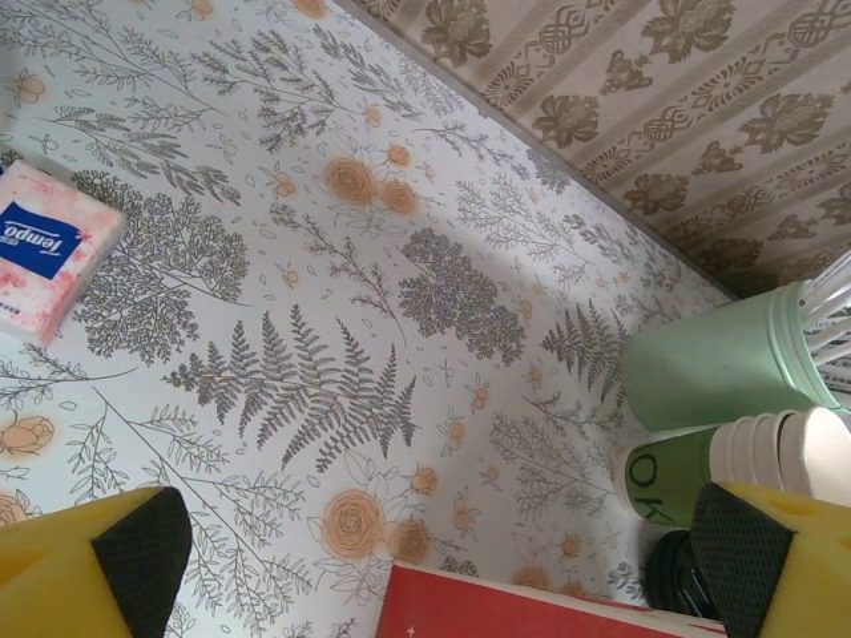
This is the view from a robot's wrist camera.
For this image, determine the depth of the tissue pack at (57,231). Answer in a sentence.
The depth of the tissue pack at (57,231) is 24.9 centimeters.
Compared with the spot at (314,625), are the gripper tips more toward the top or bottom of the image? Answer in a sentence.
The gripper tips are closer to the top edge than the spot at (314,625).
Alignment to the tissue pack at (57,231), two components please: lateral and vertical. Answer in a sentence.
To point right at the tissue pack at (57,231), I need to shift 18.3 centimeters left and 0.2 centimeters up.
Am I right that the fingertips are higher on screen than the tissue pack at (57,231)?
No.
